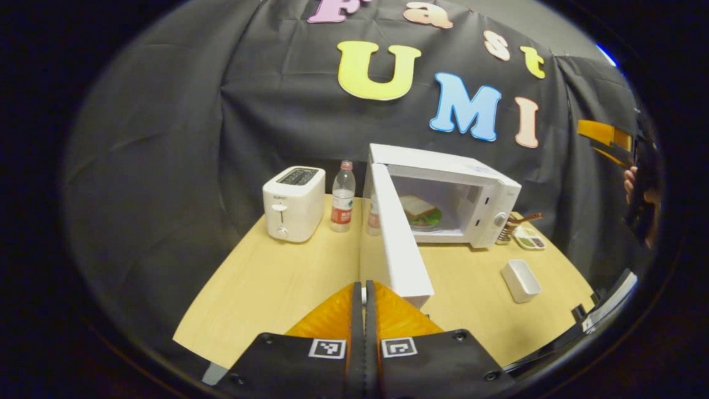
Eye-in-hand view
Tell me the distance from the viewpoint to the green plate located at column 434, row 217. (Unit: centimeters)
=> 63.3 cm
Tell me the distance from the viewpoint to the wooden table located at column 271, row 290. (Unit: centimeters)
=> 37.0 cm
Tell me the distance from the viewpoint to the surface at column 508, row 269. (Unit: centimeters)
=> 42.1 cm
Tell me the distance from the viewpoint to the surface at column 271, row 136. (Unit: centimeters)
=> 74.7 cm
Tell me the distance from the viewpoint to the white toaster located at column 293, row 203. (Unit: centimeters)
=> 48.0 cm
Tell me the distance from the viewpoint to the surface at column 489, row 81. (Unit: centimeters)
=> 63.3 cm
